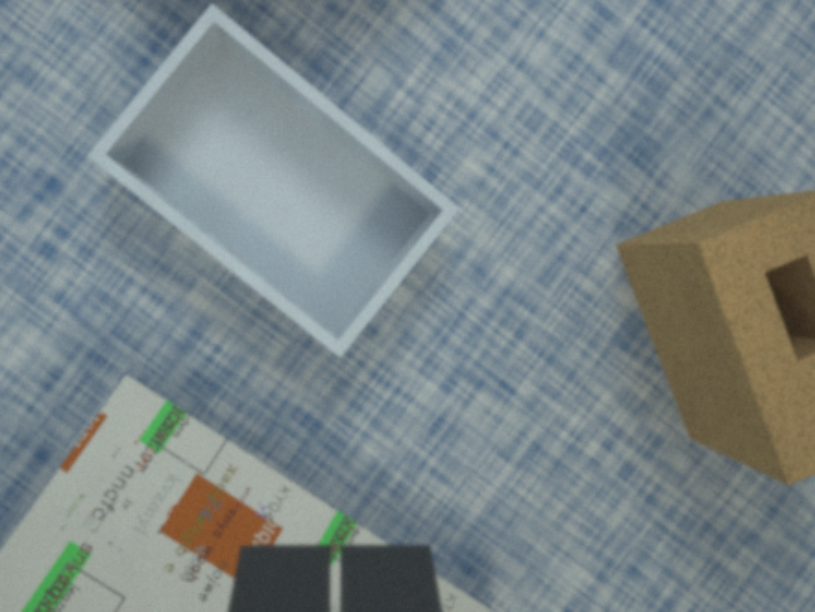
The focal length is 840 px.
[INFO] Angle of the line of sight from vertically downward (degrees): 8°
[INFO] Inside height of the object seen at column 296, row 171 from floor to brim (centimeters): 2.3 cm
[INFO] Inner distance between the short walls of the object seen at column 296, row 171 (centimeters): 8.4 cm
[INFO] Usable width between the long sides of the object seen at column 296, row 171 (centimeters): 4.8 cm
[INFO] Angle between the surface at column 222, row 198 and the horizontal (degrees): 0°
